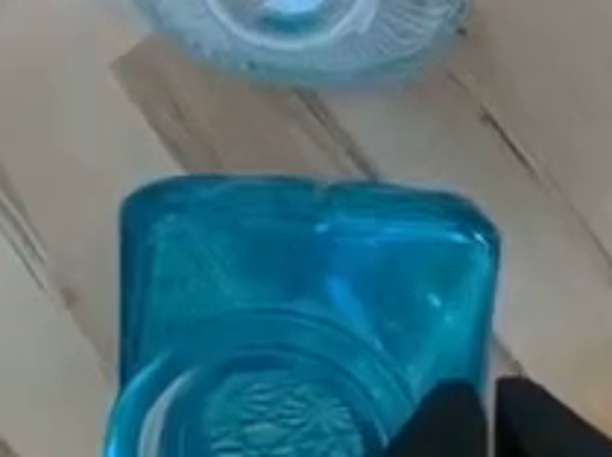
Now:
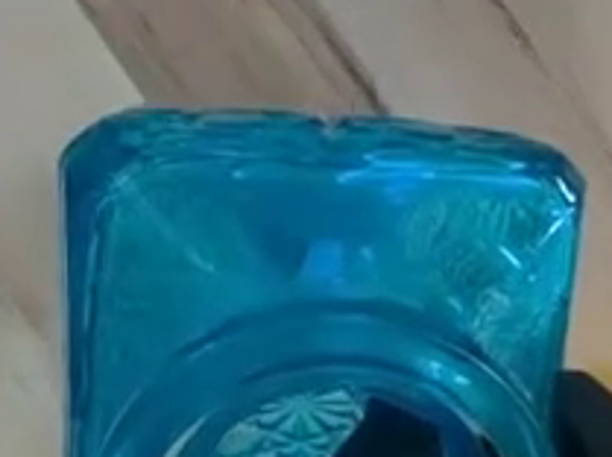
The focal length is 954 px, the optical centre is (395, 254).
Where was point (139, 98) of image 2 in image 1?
hidden
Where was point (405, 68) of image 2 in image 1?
[420, 179]
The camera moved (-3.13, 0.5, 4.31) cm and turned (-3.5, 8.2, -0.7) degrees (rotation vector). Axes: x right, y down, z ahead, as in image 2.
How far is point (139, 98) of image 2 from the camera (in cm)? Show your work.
Match in image 1: hidden, so can't triangulate
Depth ≈ 20.1 cm
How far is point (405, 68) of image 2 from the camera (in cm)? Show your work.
Match in image 1: (420, 179)
Lens distortion: small
Without the rotation = (420, 179) rotated by (3.5, -8.2, 0.7) degrees = (284, 119)
Shift in x = 284 - 405 = -121 px
Pixels from centre = 284 - 395 = -111 px
Depth = (focal length * move right - pixels from centre * move ahead) / shift = (954 * (-3.13) - (-111) * 4.31) / (-121) = (-2986.02 - (-478.41)) / (-121) = -2507.61 / (-121) = 20.7 cm
